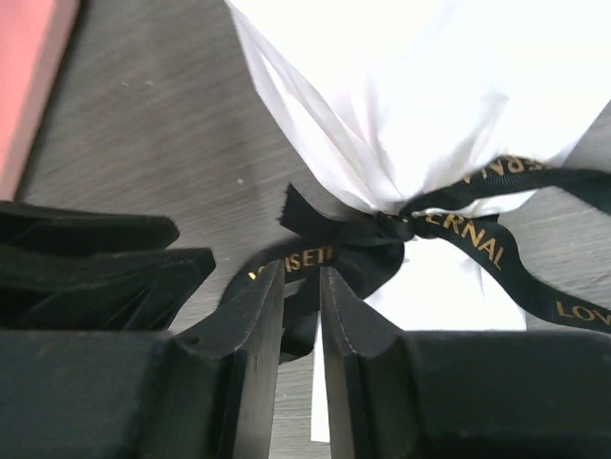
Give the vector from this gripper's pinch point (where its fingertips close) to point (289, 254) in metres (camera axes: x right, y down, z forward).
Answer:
(-0.008, -0.002, 0.090)

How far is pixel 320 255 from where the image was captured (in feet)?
0.693

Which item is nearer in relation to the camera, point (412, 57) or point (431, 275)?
point (412, 57)

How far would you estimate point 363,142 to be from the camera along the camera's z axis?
16.4cm

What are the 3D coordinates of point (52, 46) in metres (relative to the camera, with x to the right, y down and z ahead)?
(-0.166, -0.119, 0.242)

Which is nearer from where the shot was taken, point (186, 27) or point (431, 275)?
point (431, 275)

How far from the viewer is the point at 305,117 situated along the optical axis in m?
0.178

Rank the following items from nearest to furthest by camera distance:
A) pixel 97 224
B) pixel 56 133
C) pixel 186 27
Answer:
pixel 97 224 < pixel 186 27 < pixel 56 133

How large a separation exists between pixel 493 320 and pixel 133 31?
0.941 ft

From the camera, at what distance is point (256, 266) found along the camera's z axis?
25.1cm

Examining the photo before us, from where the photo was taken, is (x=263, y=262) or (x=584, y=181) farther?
(x=263, y=262)

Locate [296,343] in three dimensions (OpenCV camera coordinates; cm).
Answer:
(-0.7, 7.6, 24.9)

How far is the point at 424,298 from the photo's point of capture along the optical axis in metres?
0.215

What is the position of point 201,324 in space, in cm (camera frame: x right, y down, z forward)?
(-2.4, 2.2, 8.6)

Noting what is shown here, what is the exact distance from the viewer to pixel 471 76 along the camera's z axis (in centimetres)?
15.0

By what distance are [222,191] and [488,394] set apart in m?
0.234

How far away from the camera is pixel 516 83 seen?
0.152 m

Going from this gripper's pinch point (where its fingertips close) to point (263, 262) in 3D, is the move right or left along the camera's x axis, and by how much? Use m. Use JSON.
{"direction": "left", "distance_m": 0.026}

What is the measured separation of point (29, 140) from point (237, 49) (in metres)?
0.174

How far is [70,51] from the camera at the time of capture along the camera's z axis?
10.34 inches

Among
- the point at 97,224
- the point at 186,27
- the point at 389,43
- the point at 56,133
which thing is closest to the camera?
the point at 389,43

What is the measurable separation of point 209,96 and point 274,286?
0.552 feet

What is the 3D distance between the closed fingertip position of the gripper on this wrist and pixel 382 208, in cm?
5.8

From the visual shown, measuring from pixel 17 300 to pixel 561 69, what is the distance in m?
0.218

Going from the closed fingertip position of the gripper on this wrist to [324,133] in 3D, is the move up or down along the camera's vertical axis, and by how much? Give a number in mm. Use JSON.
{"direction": "up", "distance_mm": 63}

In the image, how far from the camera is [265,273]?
130 millimetres
